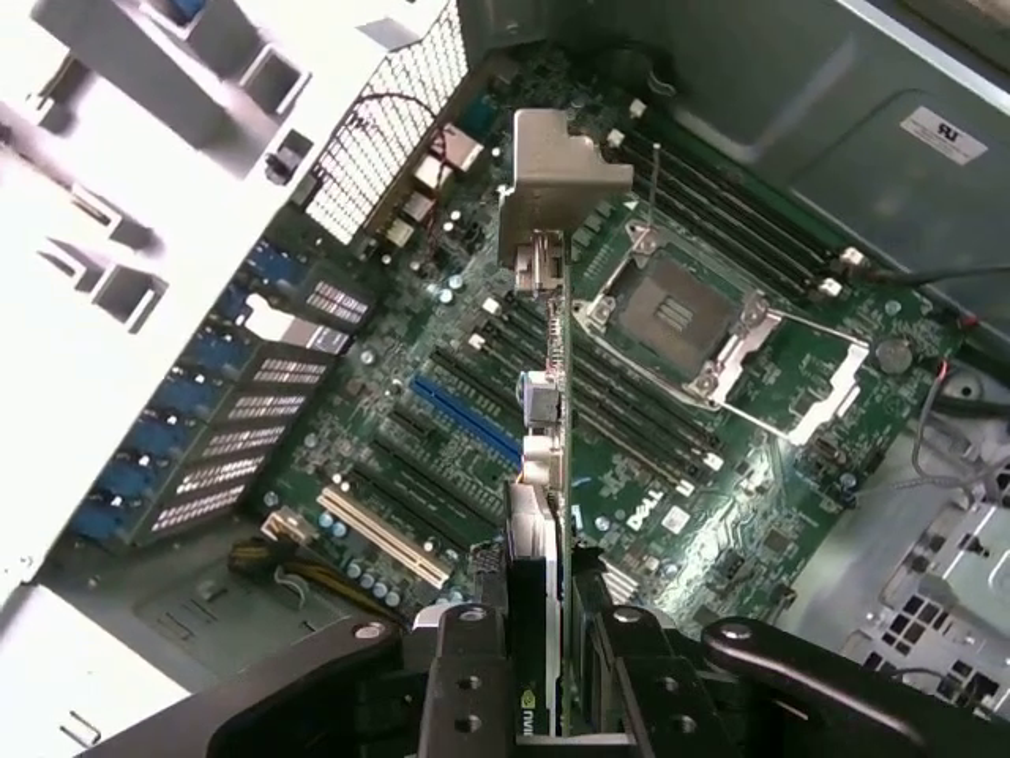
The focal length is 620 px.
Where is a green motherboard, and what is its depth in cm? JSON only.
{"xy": [706, 512], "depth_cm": 34.9}
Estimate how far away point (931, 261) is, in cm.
31.9
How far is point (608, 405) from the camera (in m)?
0.351
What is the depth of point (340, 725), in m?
0.092
